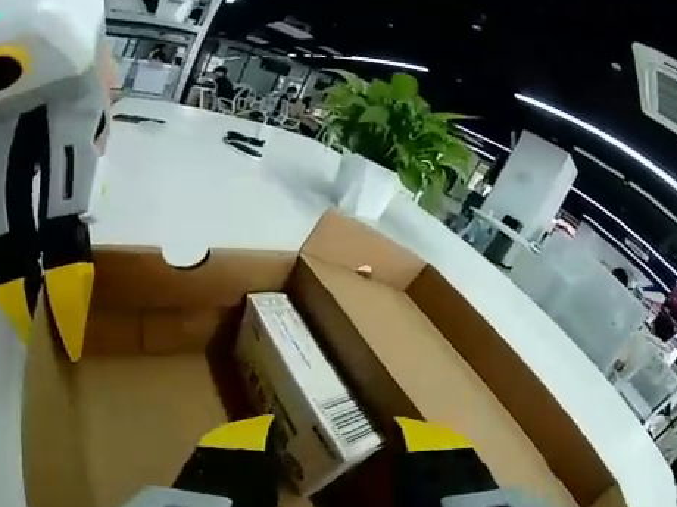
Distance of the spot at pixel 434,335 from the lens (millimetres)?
257 mm

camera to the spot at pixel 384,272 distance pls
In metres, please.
0.274 m

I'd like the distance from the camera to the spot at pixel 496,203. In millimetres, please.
5043 mm

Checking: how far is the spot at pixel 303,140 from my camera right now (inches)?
62.2 in

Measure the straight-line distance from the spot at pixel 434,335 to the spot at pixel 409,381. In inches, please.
4.7 in

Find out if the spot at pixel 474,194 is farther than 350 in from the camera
No

